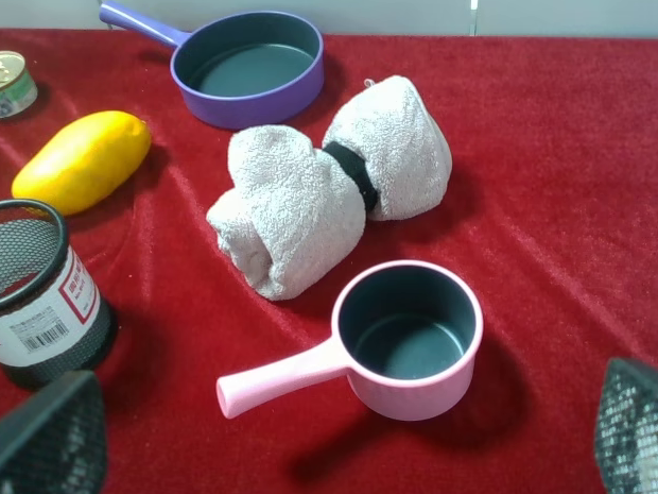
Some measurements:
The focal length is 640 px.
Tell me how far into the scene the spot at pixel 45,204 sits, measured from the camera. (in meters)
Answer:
0.411 m.
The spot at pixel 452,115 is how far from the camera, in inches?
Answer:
22.8 in.
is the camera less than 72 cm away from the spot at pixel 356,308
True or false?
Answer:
True.
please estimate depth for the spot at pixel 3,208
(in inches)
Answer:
16.5 in.
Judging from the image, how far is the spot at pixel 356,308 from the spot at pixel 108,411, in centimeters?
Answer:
17.6 cm.
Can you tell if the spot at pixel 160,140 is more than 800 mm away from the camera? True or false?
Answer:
False.
